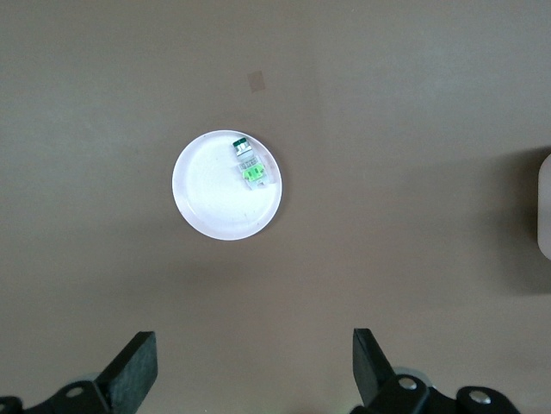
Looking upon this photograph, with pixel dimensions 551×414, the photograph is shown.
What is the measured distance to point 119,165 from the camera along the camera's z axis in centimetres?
57.6

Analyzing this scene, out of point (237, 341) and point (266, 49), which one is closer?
point (266, 49)

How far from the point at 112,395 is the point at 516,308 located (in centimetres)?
69.1

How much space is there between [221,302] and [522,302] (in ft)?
1.776

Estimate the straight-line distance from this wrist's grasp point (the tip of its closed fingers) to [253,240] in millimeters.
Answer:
428

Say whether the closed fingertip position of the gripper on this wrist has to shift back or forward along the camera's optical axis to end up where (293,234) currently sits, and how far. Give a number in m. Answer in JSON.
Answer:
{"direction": "forward", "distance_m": 0.421}

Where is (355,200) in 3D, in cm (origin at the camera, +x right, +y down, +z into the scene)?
(13.2, -1.8, 56.8)

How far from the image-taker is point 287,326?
0.622 m

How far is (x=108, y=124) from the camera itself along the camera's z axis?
0.563 meters

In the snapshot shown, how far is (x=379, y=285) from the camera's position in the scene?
0.597m

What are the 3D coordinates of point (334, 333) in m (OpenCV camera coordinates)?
(0.105, 0.228, 0.620)

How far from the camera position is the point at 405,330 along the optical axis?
0.612 meters

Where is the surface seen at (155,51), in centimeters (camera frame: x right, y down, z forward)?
(-19.8, -25.7, 53.5)

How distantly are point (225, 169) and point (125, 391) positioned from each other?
18.38 inches

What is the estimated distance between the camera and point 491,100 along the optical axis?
0.525m

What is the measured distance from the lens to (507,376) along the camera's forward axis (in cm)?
62.1

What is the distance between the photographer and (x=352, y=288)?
23.63 inches

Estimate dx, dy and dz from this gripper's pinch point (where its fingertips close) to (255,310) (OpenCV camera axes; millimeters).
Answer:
(-32, 123, 454)

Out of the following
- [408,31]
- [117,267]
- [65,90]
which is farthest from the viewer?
[117,267]

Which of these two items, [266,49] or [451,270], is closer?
[266,49]

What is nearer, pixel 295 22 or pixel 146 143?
pixel 295 22

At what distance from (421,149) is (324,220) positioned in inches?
7.77

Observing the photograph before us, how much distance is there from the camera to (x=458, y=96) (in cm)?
52.6

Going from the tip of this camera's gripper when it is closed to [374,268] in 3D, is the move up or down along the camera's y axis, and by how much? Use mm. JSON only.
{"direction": "down", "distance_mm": 40}

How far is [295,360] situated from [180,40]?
1.960 feet

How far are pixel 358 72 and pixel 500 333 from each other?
530 mm

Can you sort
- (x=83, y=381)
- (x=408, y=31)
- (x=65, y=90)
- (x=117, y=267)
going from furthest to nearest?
(x=117, y=267) → (x=65, y=90) → (x=408, y=31) → (x=83, y=381)
